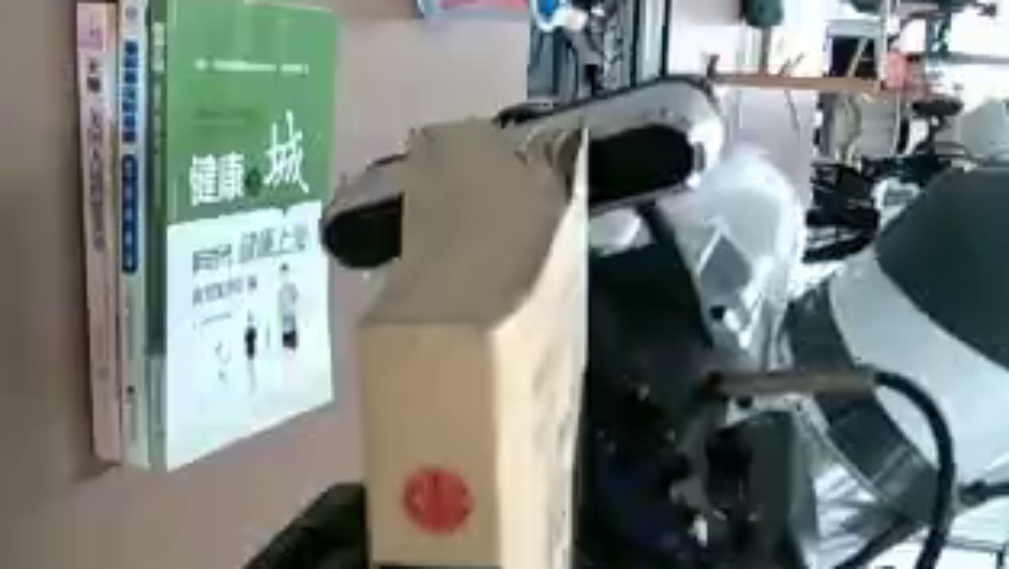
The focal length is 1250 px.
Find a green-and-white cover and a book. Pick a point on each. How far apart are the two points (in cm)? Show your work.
Green-and-white cover: at (249, 69), depth ≈ 65.4 cm
Book: at (91, 14), depth ≈ 58.6 cm
Difference across the image ≈ 5.9 cm
Depth difference = 65.4 - 58.6 = 6.8 cm
Straight-line distance = √(difference across the image² + depth difference²) = √(5.9² + 6.8²) = 9.0 cm
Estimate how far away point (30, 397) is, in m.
0.590
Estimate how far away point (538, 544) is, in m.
0.115
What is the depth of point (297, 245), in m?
0.730
